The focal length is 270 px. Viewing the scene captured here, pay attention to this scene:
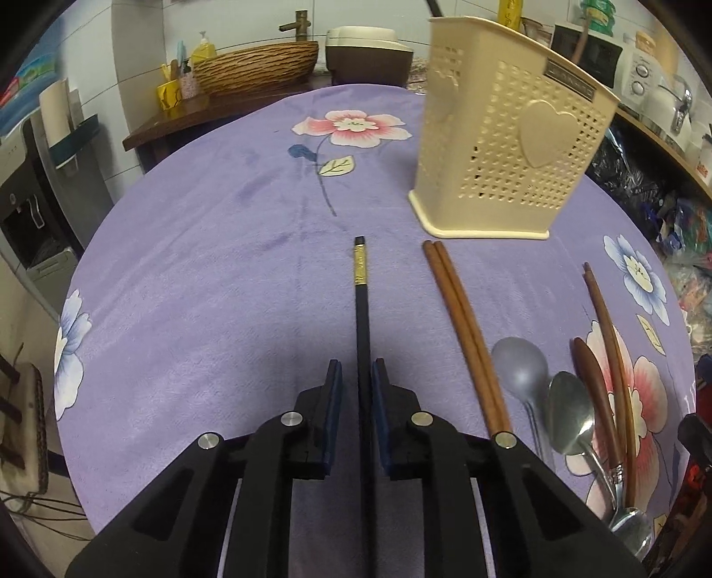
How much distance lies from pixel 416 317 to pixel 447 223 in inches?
3.13

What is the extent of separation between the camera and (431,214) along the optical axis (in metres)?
0.184

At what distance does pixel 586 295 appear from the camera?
6.58 inches

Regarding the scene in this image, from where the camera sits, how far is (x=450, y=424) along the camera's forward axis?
0.074 m

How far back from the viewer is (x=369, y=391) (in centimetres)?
12.2

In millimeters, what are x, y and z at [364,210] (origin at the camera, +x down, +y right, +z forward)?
(-66, 6, 201)

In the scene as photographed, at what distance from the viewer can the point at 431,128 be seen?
15.5 cm

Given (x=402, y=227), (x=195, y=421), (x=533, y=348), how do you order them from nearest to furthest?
1. (x=195, y=421)
2. (x=533, y=348)
3. (x=402, y=227)

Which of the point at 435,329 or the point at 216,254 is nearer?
the point at 435,329

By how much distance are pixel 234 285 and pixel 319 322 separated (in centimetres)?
5.9

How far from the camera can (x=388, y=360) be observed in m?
0.132

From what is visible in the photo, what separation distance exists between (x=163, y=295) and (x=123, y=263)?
0.070 m

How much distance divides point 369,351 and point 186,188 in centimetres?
24.1

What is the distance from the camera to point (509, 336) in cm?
14.3

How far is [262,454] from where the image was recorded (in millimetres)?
58

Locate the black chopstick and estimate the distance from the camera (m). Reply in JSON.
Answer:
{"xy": [362, 307], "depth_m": 0.148}

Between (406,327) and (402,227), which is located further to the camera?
(402,227)

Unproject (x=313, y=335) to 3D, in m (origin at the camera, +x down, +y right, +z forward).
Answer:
(0.019, -0.022, 0.138)
